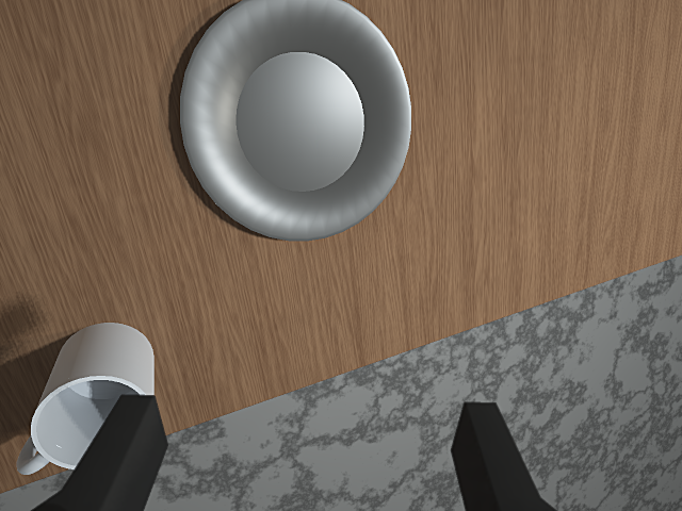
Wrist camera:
[request] Tell me how to nudge the arm so it's aiming right at the plate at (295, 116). Roughly is fine.
[reply] Left 3 centimetres / up 2 centimetres
[request] Estimate the sideways and vertical offset of pixel (419, 25) from the gripper's line of sight. Roughly is fine.
[reply] Right 8 centimetres / up 8 centimetres
[request] In the camera on the hand, pixel (439, 53) is how much up or down from the gripper center line? Roughly is fine.
[reply] Up 6 centimetres
